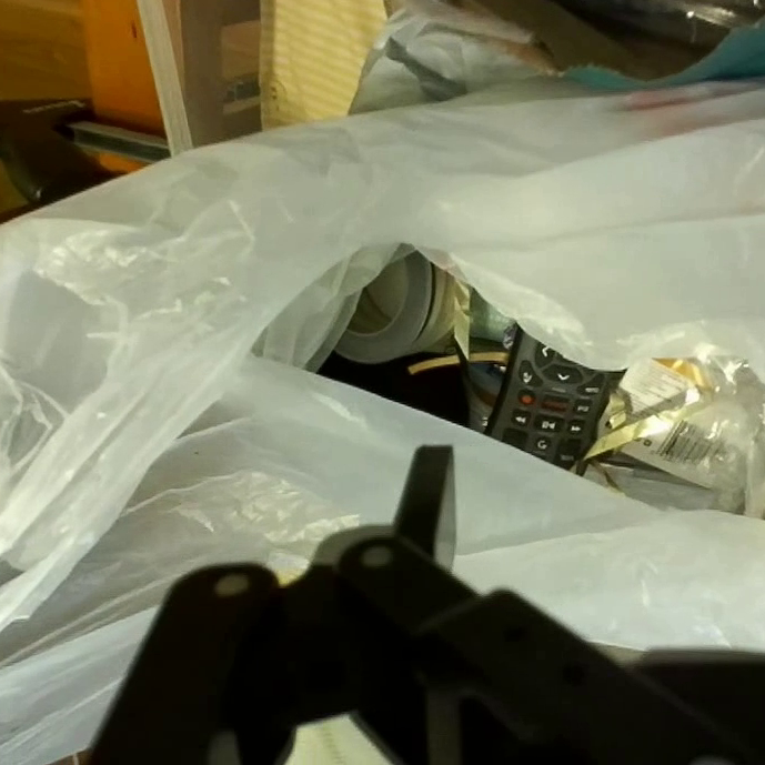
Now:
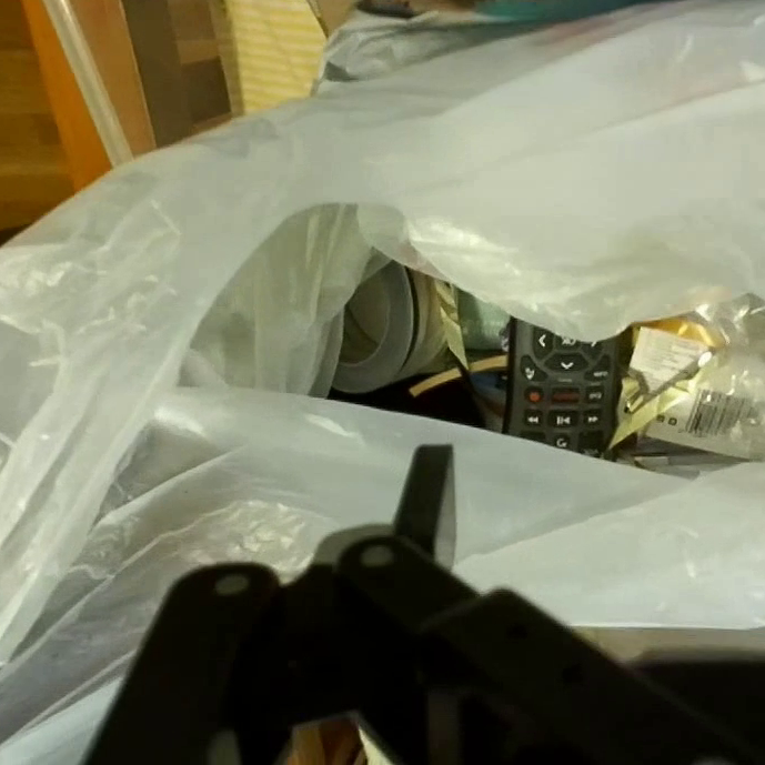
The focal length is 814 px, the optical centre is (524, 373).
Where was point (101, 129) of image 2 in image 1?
[154, 65]
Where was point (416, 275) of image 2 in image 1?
[439, 270]
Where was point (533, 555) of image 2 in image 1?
[508, 563]
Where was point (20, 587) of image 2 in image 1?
[53, 550]
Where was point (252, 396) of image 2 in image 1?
[269, 367]
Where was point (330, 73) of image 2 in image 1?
[390, 49]
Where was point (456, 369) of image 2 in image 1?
[457, 356]
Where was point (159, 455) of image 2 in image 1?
hidden
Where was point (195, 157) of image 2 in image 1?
[277, 164]
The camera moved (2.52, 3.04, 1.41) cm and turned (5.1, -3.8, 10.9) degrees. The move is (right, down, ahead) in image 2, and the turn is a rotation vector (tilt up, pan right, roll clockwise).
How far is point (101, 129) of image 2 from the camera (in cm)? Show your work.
Same point in image 1: (154, 65)
Lens distortion: small
Without the rotation = (154, 65) rotated by (-5.1, 3.8, -10.9) degrees = (184, 218)
Disparity in y = 218 − 129 = 89 px
Pixels from centre = 218 − 373 = -155 px
Depth = (focal length × move down − pixels from centre × move ahead) / disparity = (814 × 3.04 − (-155) × 1.41) / 89 = (2474.56 − (-218.55)) / 89 = 2693.11 / 89 = 30.3 cm
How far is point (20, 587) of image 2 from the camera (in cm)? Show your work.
Same point in image 1: (53, 550)
Lens distortion: small
Without the rotation = (53, 550) rotated by (-5.1, 3.8, -10.9) degrees = (158, 701)
Disparity in x = 158 − 20 = 138 px
Pixels from centre = 158 − 524 = -366 px
Depth = (focal length × move right − pixels from centre × move ahead) / disparity = (814 × 2.52 − (-366) × 1.41) / 138 = (2051.28 − (-516.06)) / 138 = 2567.34 / 138 = 18.6 cm
